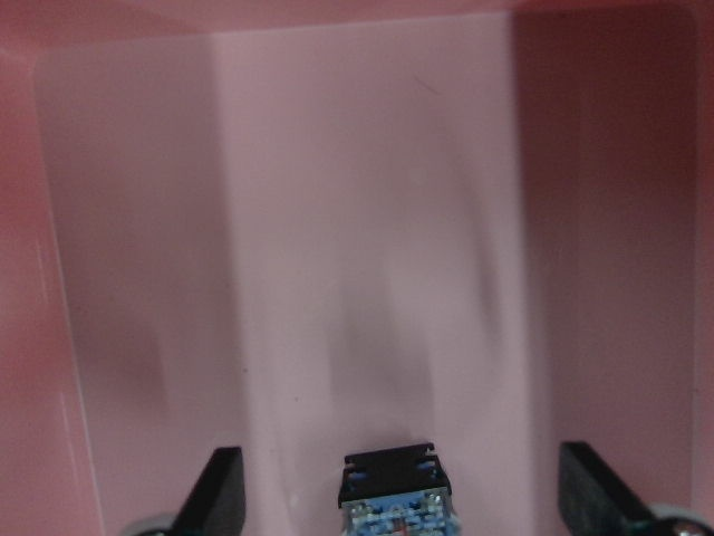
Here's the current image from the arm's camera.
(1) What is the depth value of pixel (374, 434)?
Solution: 7.2 inches.
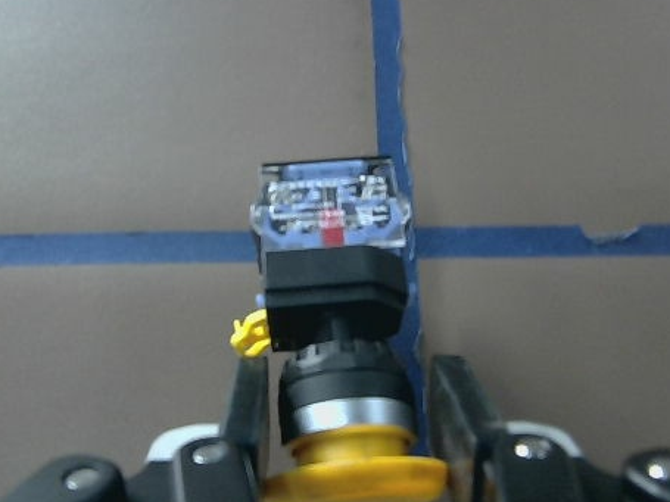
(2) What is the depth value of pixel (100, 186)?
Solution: 7.6 inches.
